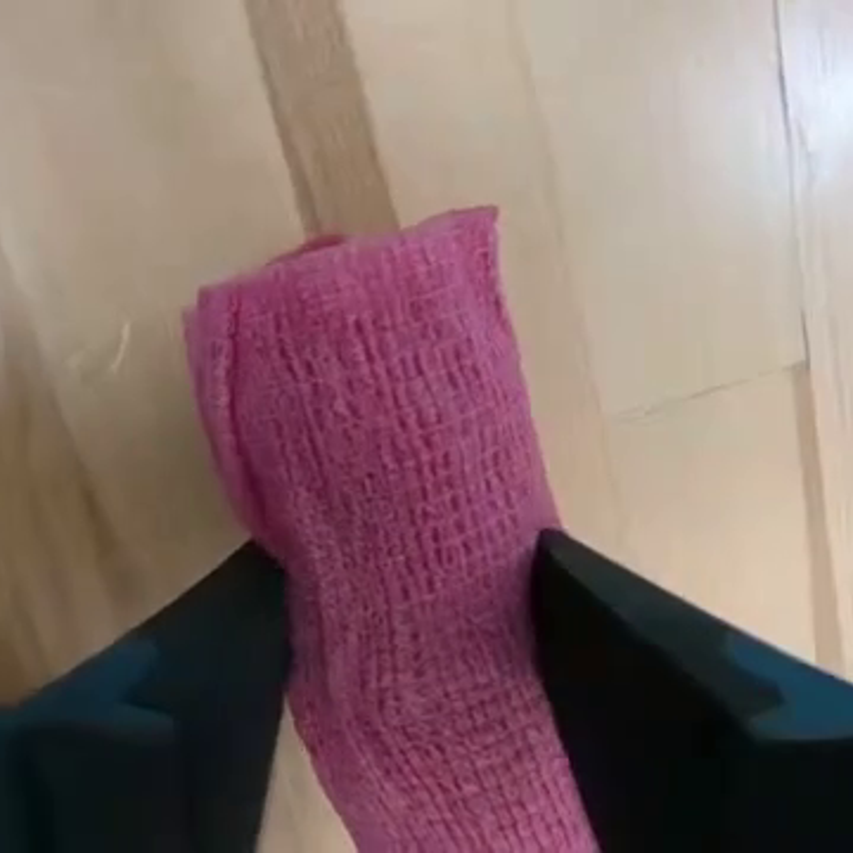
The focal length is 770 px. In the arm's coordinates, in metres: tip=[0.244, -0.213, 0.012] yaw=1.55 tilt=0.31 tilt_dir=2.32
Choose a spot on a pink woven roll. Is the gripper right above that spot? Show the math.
Pink woven roll: at (399, 522)
Where the gripper would land: (417, 568)
Error right in the image ≈ -0.008 m
Error up in the image ≈ 0.012 m
Image right, in the arm's axes = (cos(yaw), sin(yaw)) = (cos(1.55), sin(1.55)) = (0.021, 1.000)
Image up, in the arm's axes = (-sin(yaw), cos(yaw)) = (-1.000, 0.021)
Move = error right · image right + error up · image up = -0.008 · (0.021, 1.000) + 0.012 · (-1.000, 0.021) = (-0.012, -0.008) m
New position = tip + move = (0.244, -0.213) + (-0.012, -0.008) = (0.232, -0.221) m
Distance to move = √((-0.012)² + (-0.008)²) = 0.014 m
Lined up (within 0.02 m)? 0.014 < 0.02, so yes
